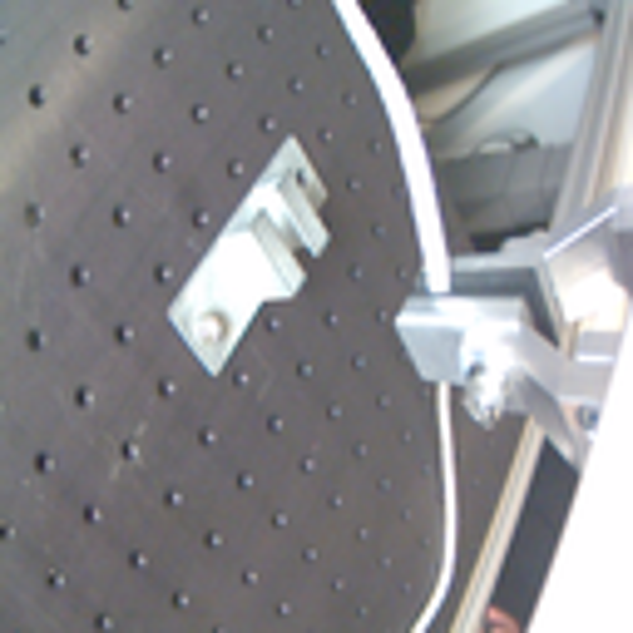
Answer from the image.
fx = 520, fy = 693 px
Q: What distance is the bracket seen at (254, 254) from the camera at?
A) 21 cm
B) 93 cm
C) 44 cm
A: A
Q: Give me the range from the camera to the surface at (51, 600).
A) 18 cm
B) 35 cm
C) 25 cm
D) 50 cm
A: A
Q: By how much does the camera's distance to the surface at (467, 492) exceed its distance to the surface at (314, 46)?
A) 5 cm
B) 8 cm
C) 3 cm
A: B
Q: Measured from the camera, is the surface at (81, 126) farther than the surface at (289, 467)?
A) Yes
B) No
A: B
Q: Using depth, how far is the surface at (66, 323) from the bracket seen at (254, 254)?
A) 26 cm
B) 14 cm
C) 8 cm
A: C
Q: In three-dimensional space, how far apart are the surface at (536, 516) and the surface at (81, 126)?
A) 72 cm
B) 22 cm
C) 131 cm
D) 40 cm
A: D
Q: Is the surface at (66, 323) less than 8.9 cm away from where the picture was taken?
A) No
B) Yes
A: A
